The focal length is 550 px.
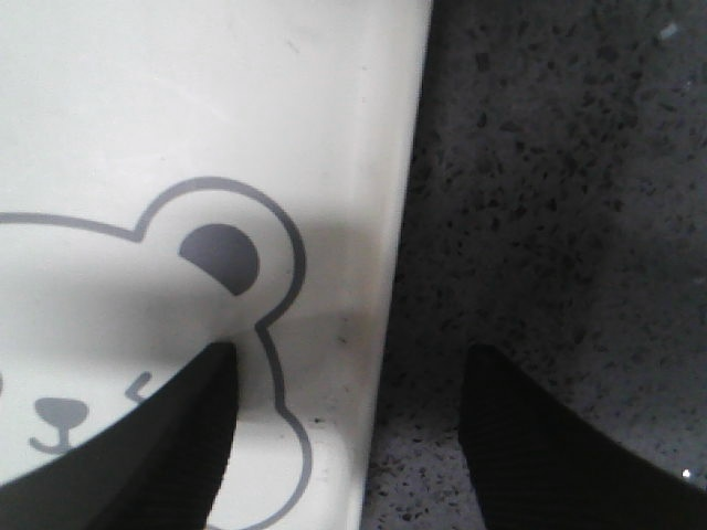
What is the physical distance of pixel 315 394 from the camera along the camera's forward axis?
0.426 feet

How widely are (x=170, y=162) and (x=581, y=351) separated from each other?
0.10 metres

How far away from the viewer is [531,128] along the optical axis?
0.365ft

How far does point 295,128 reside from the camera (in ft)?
0.35

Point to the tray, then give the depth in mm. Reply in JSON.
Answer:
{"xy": [221, 98], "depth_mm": 106}

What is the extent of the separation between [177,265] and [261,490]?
0.209ft

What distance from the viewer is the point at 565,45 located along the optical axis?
106 millimetres

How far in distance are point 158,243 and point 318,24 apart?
0.182ft

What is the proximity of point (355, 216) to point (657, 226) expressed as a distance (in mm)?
65

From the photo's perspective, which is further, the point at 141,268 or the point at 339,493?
the point at 339,493

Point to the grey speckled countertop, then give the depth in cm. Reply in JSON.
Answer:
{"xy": [562, 166], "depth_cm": 11.4}

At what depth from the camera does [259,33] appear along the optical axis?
4.02 inches

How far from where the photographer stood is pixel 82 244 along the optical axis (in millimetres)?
117

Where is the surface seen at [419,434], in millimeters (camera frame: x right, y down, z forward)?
(16, 47, 136)

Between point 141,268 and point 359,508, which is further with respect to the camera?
point 359,508

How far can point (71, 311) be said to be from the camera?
122 millimetres

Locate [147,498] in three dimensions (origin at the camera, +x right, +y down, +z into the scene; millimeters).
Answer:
(-25, 31, 67)

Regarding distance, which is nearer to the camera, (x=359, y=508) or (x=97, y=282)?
(x=97, y=282)

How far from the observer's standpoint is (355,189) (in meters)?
0.11
